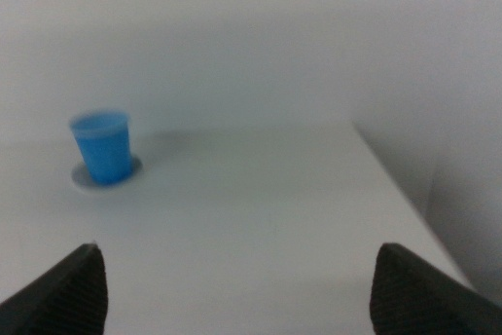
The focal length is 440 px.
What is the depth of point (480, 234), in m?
0.613
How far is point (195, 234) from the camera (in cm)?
44.9
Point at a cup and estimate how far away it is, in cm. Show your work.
Pixel: (102, 146)
Opposite edges: (97, 112), (108, 185)
Span in the image = sqrt((108 - 97)^2 + (185 - 112)^2) = 74 px
Physical span: about 9.3 cm
Depth = focal length * physical span / span in the image = 440 * 9.3 / 74 = 55.3 cm
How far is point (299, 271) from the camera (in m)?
0.390
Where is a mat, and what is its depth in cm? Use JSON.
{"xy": [83, 175], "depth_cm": 57.3}
